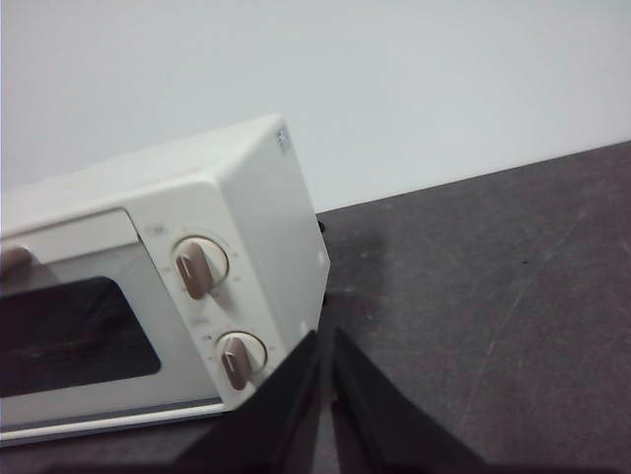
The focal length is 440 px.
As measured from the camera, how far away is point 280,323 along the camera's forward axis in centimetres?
30.7

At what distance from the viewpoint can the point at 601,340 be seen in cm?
33.5

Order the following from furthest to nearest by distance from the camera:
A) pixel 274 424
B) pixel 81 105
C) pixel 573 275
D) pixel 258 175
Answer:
1. pixel 81 105
2. pixel 573 275
3. pixel 258 175
4. pixel 274 424

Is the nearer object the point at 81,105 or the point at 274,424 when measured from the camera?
the point at 274,424

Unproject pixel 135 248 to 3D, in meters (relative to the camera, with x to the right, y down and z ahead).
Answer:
(-0.121, 0.008, 0.286)

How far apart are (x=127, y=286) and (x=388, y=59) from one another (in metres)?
0.505

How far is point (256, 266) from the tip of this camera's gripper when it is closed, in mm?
172

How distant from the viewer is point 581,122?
665 mm

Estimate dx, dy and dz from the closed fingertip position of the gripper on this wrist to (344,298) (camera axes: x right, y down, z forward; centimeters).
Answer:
(2.2, 4.0, 36.8)

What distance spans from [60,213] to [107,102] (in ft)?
1.644

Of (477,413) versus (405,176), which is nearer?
(477,413)

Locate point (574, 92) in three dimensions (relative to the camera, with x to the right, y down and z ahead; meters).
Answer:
(0.364, -0.208, 0.647)

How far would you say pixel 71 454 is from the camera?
15.13 inches

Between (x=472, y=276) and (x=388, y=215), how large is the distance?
0.225m

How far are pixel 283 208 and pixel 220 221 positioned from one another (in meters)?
0.104

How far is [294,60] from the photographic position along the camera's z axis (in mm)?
657

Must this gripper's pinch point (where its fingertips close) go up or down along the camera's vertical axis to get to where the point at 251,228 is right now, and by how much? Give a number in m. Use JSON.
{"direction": "up", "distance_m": 0.034}

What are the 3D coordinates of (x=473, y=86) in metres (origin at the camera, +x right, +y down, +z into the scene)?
(0.220, -0.219, 0.654)

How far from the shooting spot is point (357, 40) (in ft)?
2.096

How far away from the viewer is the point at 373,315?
446 mm

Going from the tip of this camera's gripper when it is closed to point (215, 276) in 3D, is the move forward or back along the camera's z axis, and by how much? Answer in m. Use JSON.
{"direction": "forward", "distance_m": 0.162}

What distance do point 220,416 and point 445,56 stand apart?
552 millimetres

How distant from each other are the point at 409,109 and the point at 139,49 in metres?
0.415

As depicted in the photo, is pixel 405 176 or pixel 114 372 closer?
pixel 114 372

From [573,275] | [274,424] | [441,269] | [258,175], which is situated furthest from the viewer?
[441,269]

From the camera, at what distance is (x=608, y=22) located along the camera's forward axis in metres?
0.605

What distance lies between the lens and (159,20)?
64.9cm
